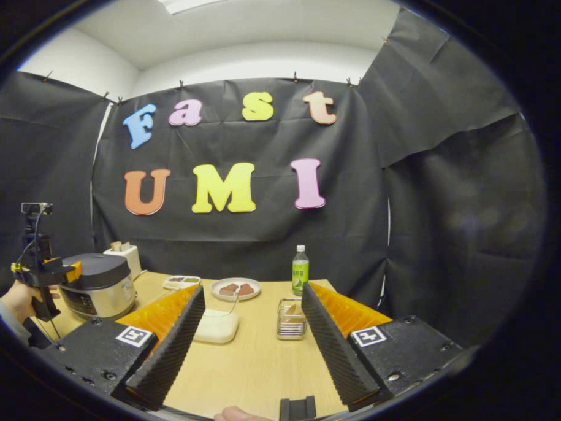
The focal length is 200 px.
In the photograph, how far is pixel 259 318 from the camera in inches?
20.46

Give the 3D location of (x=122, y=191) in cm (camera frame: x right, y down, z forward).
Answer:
(-96.0, -13.9, 90.7)

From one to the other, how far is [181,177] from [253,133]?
1.707 ft

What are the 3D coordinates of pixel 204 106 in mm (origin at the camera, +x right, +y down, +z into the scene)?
(-470, -782, 1046)

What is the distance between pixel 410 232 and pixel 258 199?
83.7cm

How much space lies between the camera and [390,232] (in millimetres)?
978

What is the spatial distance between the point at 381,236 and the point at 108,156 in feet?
5.90

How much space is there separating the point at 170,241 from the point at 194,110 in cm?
96.2

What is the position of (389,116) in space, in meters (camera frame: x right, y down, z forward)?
(0.639, -0.587, 0.858)

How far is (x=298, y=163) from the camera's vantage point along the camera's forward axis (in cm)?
107.6

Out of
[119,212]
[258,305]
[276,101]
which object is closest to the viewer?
[258,305]

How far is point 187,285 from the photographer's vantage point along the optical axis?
2.326 ft

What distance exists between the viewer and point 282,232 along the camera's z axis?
3.378 feet

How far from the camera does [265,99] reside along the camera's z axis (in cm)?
112.3

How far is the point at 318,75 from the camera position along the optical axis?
1200 mm

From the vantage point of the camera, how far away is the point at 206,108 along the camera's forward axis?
3.433 feet

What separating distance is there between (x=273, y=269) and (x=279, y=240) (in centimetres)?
17.8

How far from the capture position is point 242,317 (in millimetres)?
516

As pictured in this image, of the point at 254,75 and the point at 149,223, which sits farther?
the point at 254,75

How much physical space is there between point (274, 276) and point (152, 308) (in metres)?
0.99

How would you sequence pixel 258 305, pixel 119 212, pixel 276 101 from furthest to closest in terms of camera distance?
pixel 276 101 → pixel 119 212 → pixel 258 305

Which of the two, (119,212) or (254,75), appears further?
(254,75)

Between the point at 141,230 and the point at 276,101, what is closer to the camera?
the point at 141,230
